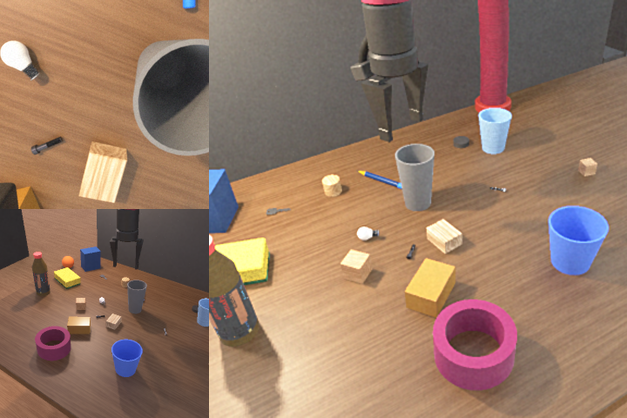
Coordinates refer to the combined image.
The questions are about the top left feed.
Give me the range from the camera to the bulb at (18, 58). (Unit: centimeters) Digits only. 23.9
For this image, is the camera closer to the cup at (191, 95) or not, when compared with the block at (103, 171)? yep
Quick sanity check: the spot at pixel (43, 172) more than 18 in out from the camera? nope
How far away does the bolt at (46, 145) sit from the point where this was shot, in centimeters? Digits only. 27.8
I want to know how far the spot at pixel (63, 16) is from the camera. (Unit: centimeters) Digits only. 24.6
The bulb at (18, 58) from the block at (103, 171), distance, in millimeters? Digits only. 128
